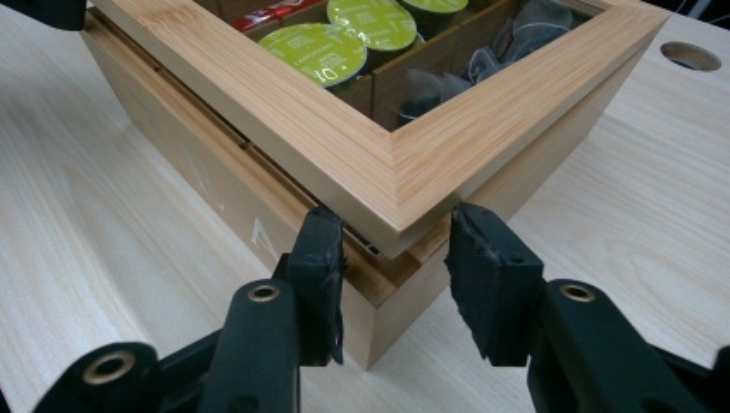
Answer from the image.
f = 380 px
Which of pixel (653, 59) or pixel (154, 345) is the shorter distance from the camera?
pixel (154, 345)
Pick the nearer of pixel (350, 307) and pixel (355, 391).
pixel (350, 307)
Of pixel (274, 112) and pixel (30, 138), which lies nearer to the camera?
pixel (274, 112)
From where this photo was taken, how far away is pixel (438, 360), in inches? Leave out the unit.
7
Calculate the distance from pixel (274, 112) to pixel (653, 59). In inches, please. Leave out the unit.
15
